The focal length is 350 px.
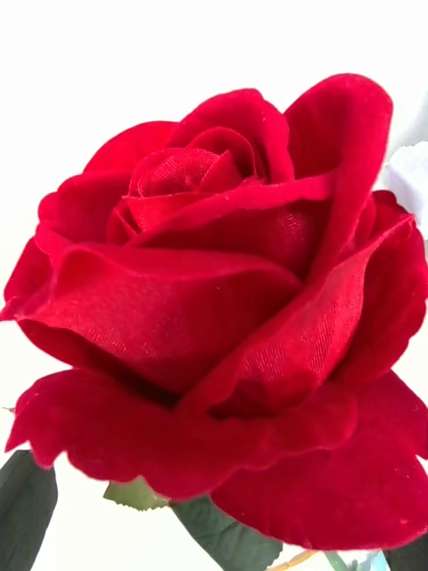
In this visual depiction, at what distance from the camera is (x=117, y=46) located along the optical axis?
91 millimetres

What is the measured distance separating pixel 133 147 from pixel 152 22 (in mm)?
43

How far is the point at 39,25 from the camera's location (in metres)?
0.090

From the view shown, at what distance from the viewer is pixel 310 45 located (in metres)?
0.091

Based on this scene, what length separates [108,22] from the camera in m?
0.089

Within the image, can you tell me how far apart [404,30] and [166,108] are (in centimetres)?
6.6

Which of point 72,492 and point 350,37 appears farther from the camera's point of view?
point 72,492

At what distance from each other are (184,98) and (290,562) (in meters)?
0.195

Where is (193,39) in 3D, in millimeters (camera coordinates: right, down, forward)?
(-5, -65, 91)

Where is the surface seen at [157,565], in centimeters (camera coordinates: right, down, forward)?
(-2.6, 13.3, 16.5)

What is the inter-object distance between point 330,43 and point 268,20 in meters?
0.017

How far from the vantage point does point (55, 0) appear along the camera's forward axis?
0.288 feet

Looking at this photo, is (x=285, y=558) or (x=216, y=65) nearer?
(x=216, y=65)

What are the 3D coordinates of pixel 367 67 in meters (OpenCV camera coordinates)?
(0.042, -0.059, 0.094)

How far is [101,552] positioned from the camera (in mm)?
163

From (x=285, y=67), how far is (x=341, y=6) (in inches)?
0.73

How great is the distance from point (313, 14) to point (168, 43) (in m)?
0.038

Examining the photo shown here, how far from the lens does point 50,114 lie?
3.84 inches

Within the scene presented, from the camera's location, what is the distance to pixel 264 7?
88 millimetres

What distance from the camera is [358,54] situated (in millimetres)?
92
